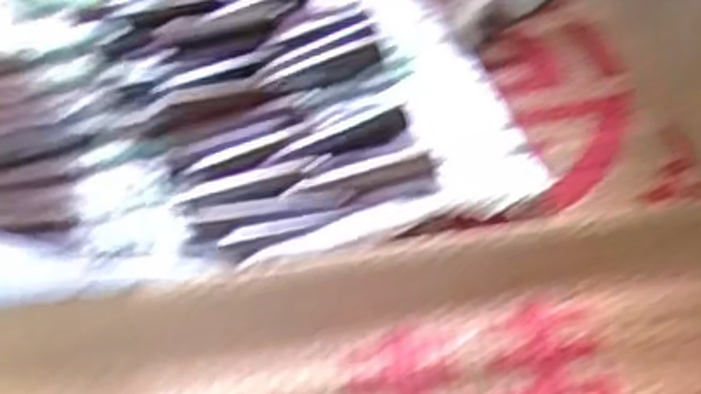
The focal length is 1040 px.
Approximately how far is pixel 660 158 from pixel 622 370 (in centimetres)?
19.1

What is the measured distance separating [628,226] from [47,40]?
53.4cm

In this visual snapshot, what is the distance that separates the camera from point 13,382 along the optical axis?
0.68 meters

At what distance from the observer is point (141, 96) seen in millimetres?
854

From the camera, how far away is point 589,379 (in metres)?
0.64

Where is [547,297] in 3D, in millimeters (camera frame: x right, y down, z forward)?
(130, 66, 686)

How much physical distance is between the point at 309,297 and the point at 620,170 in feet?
0.82

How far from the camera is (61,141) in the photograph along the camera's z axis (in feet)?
2.74

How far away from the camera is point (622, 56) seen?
2.766ft

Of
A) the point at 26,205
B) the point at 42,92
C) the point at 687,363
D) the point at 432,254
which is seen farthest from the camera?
the point at 42,92

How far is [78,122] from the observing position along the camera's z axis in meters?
0.85

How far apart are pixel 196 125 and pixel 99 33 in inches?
6.84

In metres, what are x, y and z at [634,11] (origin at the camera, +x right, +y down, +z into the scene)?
(0.242, -0.158, 0.879)

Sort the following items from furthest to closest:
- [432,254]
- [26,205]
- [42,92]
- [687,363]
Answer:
[42,92], [26,205], [432,254], [687,363]

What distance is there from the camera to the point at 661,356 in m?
0.65

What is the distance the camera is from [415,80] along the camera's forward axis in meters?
0.85

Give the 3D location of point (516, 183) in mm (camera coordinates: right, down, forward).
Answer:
(118, -10, 743)

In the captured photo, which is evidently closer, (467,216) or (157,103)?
(467,216)

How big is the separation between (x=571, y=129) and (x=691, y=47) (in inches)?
5.40

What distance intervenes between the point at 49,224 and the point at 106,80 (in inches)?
6.32

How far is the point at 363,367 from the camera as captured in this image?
0.67 m

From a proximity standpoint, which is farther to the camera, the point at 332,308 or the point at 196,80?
the point at 196,80
